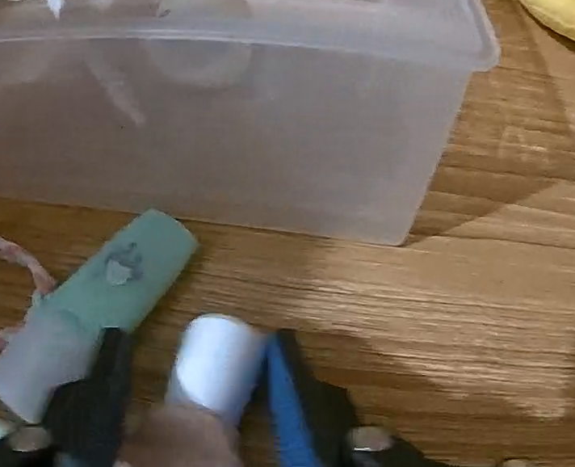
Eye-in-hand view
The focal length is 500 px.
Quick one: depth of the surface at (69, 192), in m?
Around 0.154 m.
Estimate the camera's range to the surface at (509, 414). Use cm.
The surface at (509, 414) sits about 12.2 cm away.
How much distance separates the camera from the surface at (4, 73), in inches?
4.2 in, roughly.
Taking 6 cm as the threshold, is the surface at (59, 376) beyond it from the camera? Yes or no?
Yes
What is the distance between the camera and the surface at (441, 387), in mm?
Somewhere near 127 mm.
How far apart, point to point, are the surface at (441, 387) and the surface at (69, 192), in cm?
Around 13.0 cm.
